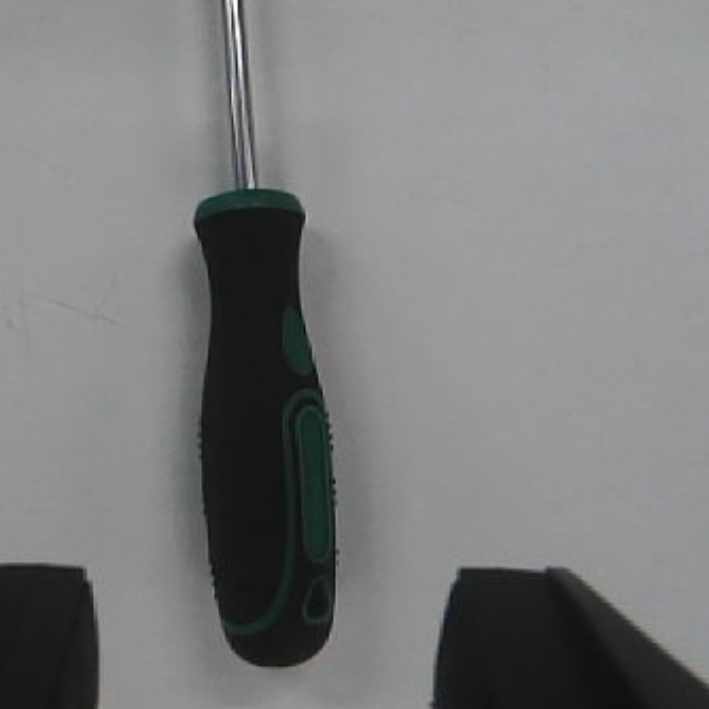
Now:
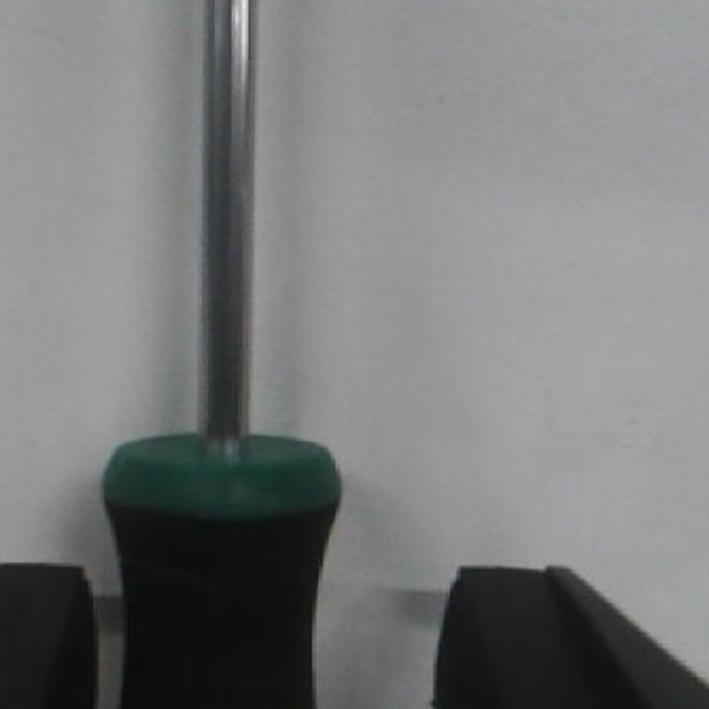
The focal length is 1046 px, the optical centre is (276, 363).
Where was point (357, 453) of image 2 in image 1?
[319, 216]
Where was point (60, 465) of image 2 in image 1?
[172, 237]
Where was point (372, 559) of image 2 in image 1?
[334, 270]
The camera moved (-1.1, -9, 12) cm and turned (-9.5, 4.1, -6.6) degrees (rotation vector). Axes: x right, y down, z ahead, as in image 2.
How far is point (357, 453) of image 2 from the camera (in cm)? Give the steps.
Match in image 1: (319, 216)
Lens distortion: small
Corrected for the turn = (319, 216) rotated by (9.5, -4.1, 6.6) degrees = (272, 36)
Parallax in y = 36 − 453 = -417 px
Pixels from centre = 36 − 363 = -327 px
Depth = (focal length × move down − pixels from centre × move ahead) / parallax = (1046 × (-9) − (-327) × 12) / (-417) = (-9414 − (-3924)) / (-417) = -5490 / (-417) = 13.2 cm
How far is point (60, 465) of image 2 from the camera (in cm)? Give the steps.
Match in image 1: (172, 237)
Lens distortion: small
Corrected for the turn = (172, 237) rotated by (9.5, -4.1, 6.6) degrees = (117, 38)
Parallax in y = 38 − 465 = -427 px
Pixels from centre = 38 − 363 = -325 px
Depth = (focal length × move down − pixels from centre × move ahead) / parallax = (1046 × (-9) − (-325) × 12) / (-427) = (-9414 − (-3900)) / (-427) = -5514 / (-427) = 12.9 cm
